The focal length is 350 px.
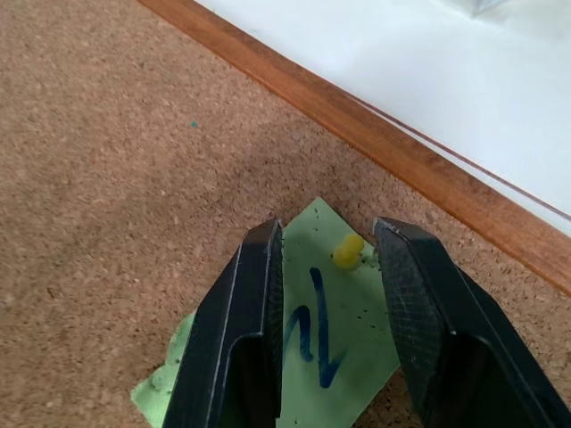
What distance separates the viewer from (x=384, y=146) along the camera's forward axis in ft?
0.43

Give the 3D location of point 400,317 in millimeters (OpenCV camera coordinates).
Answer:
(27, 23, 78)

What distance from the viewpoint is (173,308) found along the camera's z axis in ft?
0.34

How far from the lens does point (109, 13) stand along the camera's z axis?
17.4 cm

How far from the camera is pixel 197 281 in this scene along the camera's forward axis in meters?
0.11

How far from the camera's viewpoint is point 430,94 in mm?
160

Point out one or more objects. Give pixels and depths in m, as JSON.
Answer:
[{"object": "green note", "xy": [312, 357], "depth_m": 0.097}]

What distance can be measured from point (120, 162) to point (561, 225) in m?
0.16

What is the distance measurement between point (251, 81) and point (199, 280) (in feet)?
0.29

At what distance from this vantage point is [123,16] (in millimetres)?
173

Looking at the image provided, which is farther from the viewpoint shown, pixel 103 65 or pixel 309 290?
pixel 103 65

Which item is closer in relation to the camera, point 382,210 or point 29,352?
point 29,352

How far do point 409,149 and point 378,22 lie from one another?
0.10 metres

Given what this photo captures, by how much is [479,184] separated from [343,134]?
0.05 metres

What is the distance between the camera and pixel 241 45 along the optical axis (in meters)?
0.16

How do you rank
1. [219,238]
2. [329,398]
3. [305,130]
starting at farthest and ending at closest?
[305,130] → [219,238] → [329,398]

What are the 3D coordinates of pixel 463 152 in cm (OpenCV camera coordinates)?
(7.5, -2.5, 14.3)

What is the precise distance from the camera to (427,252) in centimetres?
7.3
